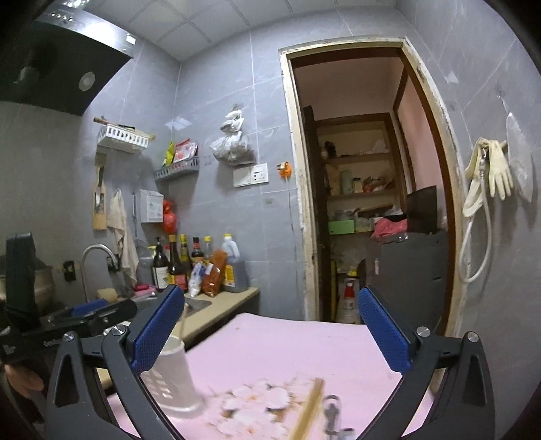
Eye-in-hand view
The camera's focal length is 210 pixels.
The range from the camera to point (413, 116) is 116 cm.
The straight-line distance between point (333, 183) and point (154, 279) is 180 cm.
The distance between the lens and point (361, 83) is 155 cm.
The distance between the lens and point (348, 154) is 196 cm.
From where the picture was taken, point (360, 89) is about 165 cm away.
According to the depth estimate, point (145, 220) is 89 cm from the camera.
